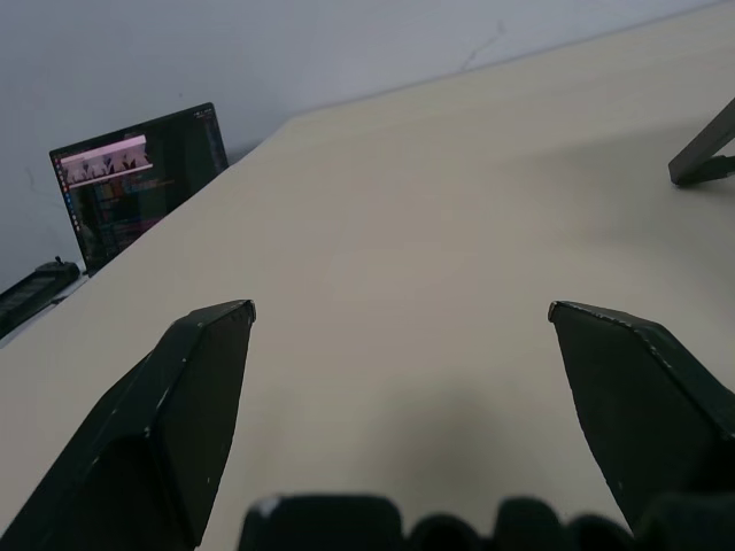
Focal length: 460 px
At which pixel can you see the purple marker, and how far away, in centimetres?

I don't see a purple marker.

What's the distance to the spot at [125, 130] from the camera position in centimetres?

71.1 cm.

